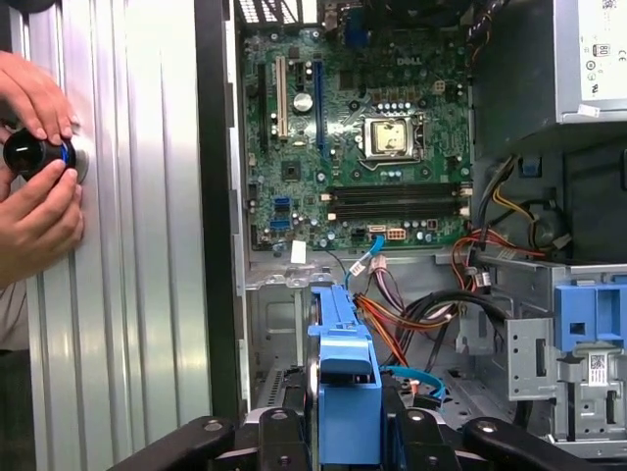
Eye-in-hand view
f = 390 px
> Give the depth of the dark knob at (x=34, y=154) relative to the camera.
It's 40.8 centimeters away.
> Tell me the distance from the camera to the surface at (x=221, y=397).
Roughly 27.9 centimeters.
> How do the disk at (x=345, y=392) and the surface at (x=243, y=414) compare, which is closer to the camera?
Should be the disk at (x=345, y=392).
> camera to the surface at (x=537, y=294) distance pls
30.5 centimeters from the camera.
